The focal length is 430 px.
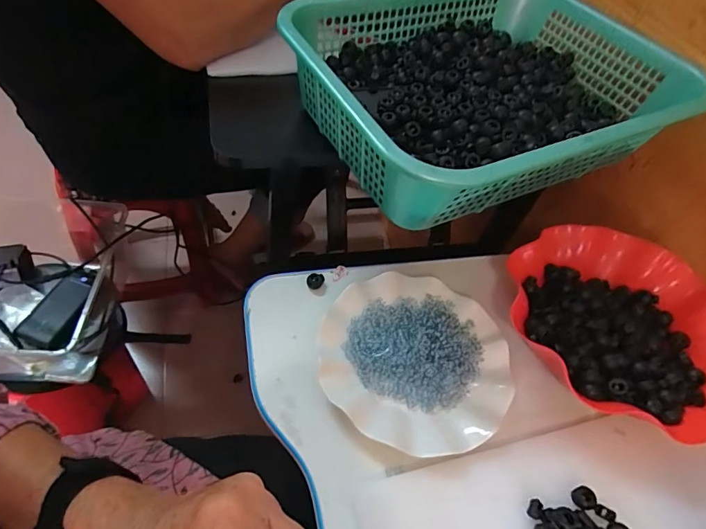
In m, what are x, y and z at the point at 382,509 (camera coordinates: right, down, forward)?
(0.023, 0.200, 0.357)

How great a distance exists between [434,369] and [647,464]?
0.644 feet

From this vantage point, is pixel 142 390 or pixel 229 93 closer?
pixel 229 93

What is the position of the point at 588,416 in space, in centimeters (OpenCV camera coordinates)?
(22.1, 14.5, 44.1)

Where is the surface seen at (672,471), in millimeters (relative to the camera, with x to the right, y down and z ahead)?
(277, 182, 414)

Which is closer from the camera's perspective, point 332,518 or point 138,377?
point 332,518

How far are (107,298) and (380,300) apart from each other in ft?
1.923

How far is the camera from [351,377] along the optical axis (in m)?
0.413

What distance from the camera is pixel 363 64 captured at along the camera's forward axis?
0.507 m

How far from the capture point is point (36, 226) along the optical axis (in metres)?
0.781

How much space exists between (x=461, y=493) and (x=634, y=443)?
0.173 metres

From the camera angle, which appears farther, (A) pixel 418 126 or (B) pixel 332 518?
(A) pixel 418 126

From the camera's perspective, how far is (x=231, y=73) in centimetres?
53.5

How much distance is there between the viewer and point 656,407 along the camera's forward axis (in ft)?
1.345

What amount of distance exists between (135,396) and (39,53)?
0.715 metres

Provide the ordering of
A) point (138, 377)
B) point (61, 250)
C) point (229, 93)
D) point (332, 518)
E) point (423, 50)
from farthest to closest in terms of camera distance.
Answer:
point (138, 377), point (61, 250), point (229, 93), point (423, 50), point (332, 518)

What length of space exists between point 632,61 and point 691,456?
414 millimetres

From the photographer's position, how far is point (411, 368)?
0.427 m

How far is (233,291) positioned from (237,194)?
0.427m

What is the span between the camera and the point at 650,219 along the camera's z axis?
60.2 cm

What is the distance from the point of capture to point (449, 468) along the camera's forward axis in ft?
1.261

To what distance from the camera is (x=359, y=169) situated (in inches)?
16.75

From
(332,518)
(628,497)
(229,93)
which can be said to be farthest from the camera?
(229,93)
